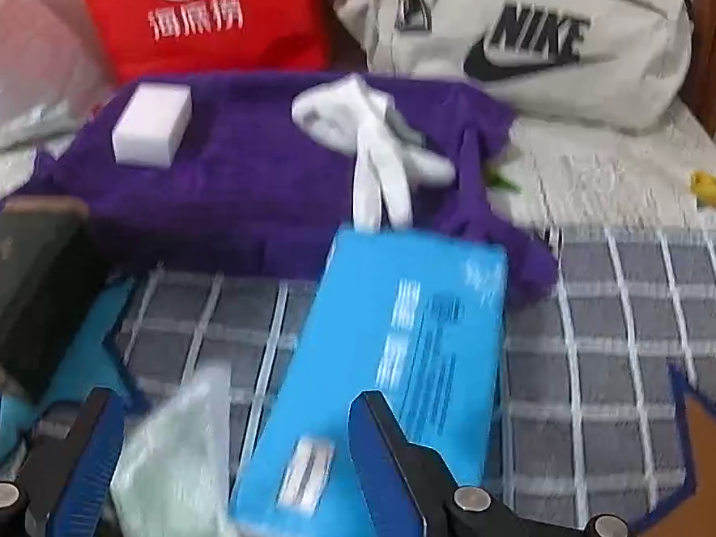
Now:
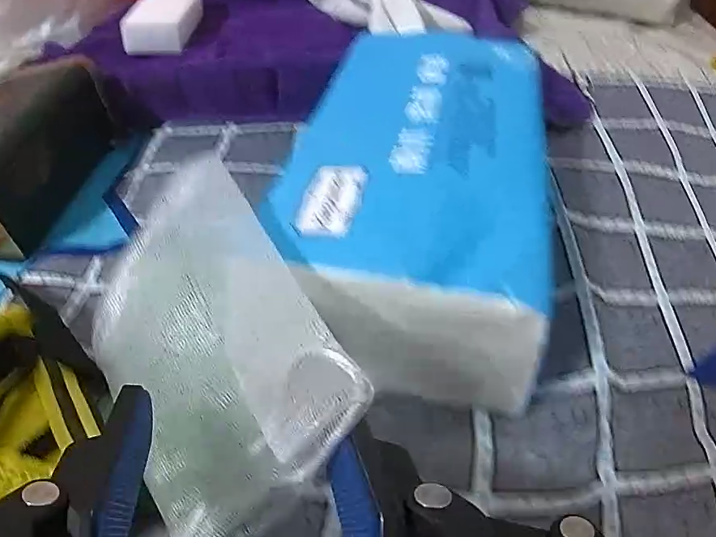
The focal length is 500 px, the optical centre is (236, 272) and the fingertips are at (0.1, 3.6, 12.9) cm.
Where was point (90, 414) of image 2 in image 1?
out of view
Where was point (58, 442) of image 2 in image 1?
out of view
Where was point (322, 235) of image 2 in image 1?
[294, 511]
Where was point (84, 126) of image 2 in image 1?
[80, 272]
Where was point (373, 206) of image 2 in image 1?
[335, 480]
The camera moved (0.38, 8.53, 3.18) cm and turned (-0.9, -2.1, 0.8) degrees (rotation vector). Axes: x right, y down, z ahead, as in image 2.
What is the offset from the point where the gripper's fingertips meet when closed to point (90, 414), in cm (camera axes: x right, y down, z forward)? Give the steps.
In image 1: out of view, so can't triangulate
Depth by eye ~ 15.4 cm
Right of the camera ~ -4.8 cm
Down from the camera ~ 4.6 cm
Offset = (right, down, depth) - fingertips = (-4.8, 4.6, 15.4) - (0.1, 3.6, 12.9) = (-4.9, 1.0, 2.5) cm
If I closed now, would that point be between the fingertips? no
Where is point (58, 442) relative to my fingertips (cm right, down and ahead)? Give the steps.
In image 1: out of view, so can't triangulate
Depth by eye ~ 14.3 cm
Right of the camera ~ -5.6 cm
Down from the camera ~ 5.3 cm
Offset = (right, down, depth) - fingertips = (-5.6, 5.3, 14.3) - (0.1, 3.6, 12.9) = (-5.7, 1.7, 1.4) cm
If I closed now, would that point be between the fingertips? no
